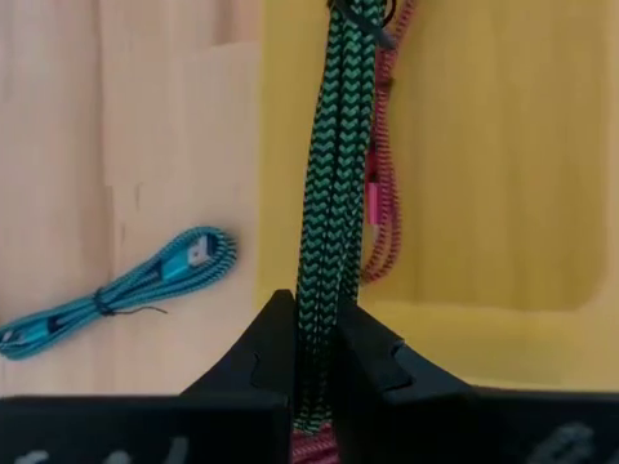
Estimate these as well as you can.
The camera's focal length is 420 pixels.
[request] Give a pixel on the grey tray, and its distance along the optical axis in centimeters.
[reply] grey tray not found
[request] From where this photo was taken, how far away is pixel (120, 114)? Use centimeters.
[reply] 21.6cm
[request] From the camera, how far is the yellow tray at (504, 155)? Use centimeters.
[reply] 17.5cm
